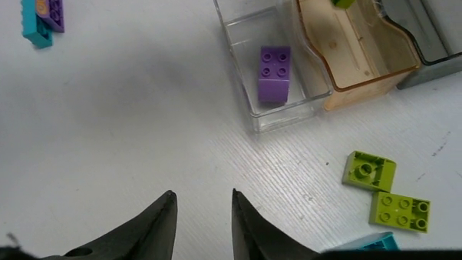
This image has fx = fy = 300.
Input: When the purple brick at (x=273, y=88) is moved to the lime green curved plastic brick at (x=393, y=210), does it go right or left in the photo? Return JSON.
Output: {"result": "right"}
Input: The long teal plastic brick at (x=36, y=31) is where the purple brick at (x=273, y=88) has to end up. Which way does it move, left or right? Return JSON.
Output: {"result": "left"}
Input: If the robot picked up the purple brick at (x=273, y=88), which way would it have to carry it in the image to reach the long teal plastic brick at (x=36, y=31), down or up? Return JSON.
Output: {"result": "up"}
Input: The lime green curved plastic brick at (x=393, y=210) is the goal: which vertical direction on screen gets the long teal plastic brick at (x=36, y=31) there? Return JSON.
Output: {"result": "down"}
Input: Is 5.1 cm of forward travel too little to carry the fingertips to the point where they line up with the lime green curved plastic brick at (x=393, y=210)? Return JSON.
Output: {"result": true}
